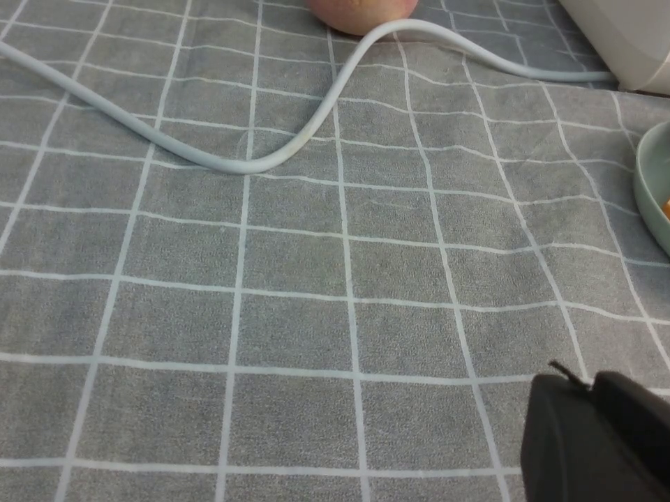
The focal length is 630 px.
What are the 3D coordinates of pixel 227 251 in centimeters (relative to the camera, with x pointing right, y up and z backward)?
(-4.5, 0.0, -26.5)

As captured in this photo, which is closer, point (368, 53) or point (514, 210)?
point (514, 210)

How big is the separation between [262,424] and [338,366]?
0.04 meters

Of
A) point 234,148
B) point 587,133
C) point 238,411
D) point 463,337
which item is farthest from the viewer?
point 587,133

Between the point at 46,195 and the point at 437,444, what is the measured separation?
7.42 inches

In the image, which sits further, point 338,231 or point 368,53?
point 368,53

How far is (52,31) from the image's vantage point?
0.35m

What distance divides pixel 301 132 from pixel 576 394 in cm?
24.5

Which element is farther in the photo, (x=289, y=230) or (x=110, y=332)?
(x=289, y=230)

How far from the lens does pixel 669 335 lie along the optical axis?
28.3 cm

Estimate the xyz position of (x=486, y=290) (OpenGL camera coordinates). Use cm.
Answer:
(6.7, -1.8, -28.0)

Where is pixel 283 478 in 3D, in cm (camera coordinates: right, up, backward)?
(-1.7, -7.4, -20.3)

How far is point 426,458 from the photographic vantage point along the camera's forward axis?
0.715 feet

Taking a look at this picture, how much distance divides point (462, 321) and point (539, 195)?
10.6 centimetres

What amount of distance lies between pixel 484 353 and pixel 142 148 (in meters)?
0.18

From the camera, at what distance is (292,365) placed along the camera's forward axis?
23.3 cm

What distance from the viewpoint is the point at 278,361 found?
0.764 ft

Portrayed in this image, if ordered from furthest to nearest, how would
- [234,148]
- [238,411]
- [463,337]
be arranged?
[234,148], [463,337], [238,411]

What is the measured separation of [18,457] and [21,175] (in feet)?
0.43

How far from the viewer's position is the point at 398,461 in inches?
8.46

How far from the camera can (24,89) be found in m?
0.31

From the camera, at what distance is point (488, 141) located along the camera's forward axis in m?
0.36

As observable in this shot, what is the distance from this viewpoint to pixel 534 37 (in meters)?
0.46
